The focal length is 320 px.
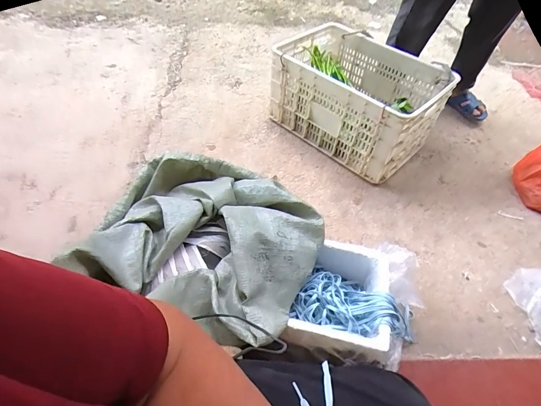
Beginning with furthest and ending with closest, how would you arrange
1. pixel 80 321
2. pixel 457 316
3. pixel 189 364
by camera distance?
pixel 457 316
pixel 189 364
pixel 80 321

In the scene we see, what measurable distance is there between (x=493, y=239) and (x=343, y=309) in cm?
62.6

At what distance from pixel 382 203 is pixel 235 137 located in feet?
2.062

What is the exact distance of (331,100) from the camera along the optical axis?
110.3cm

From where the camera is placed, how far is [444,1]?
1.128 m

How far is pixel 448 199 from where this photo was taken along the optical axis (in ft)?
3.806

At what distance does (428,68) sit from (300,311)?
0.969m

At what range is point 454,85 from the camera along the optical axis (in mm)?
1085

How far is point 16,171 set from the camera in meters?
1.210

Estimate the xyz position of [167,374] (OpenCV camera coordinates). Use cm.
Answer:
(-8.7, 14.5, 27.3)

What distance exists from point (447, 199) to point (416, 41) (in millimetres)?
635

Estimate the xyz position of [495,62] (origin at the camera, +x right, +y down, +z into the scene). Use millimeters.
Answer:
(1160, -724, 1661)

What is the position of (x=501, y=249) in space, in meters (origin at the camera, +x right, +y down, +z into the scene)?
(0.726, 0.147, 1.014)

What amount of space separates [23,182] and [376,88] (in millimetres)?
1400

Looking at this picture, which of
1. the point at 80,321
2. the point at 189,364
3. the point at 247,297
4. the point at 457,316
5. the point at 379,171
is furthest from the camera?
the point at 379,171

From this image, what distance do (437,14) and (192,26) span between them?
1171 millimetres

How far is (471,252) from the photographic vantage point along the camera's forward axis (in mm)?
1007

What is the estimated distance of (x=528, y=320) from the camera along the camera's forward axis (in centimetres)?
85.7

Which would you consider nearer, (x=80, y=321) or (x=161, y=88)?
(x=80, y=321)

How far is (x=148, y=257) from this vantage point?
2.450 feet

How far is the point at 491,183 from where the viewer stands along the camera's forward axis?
1209 millimetres

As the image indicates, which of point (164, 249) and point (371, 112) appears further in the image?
point (371, 112)

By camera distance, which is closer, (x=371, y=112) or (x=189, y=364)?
(x=189, y=364)
